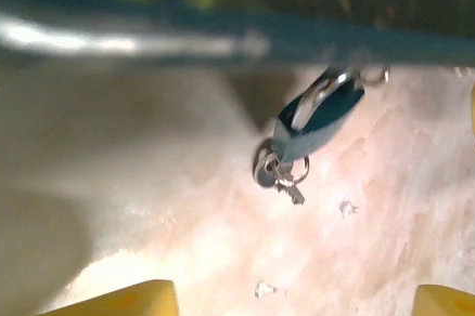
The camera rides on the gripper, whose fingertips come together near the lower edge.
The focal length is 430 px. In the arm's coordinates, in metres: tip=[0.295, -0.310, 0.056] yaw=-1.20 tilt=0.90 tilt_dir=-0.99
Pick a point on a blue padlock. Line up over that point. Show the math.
Blue padlock: pixel (316, 117)
Spot straight below the gripper: (182, 245)
Offset right in the picture ≈ 0.024 m
Offset up in the picture ≈ 0.037 m
Picture right, in the arm's axes = (cos(yaw), sin(yaw)) = (cos(-1.20), sin(-1.20)) = (0.362, -0.932)
Picture up, in the arm's axes = (-sin(yaw), cos(yaw)) = (0.932, 0.362)
Move = offset right × picture right + offset up × picture up = 0.024 × (0.362, -0.932) + 0.037 × (0.932, 0.362) = (0.043, -0.009) m
Goal = tip + move = (0.295, -0.310) + (0.043, -0.009) = (0.338, -0.319) m
Length of the move = √(0.043² + (-0.009)²) = 0.044 m
Lined up already (within 0.02 m)? 0.044 ≥ 0.02, so no
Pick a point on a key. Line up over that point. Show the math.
Key: pixel (291, 192)
Spot straight below the gripper: (182, 245)
Offset right in the picture ≈ 0.045 m
Offset up in the picture ≈ 0.003 m
Picture right, in the arm's axes = (cos(yaw), sin(yaw)) = (cos(-1.20), sin(-1.20)) = (0.362, -0.932)
Picture up, in the arm's axes = (-sin(yaw), cos(yaw)) = (0.932, 0.362)
Move = offset right × picture right + offset up × picture up = 0.045 × (0.362, -0.932) + 0.003 × (0.932, 0.362) = (0.019, -0.041) m
Goal = tip + move = (0.295, -0.310) + (0.019, -0.041) = (0.314, -0.351) m
Length of the move = √(0.019² + (-0.041)²) = 0.045 m
Lined up already (within 0.02 m)? 0.045 ≥ 0.02, so no
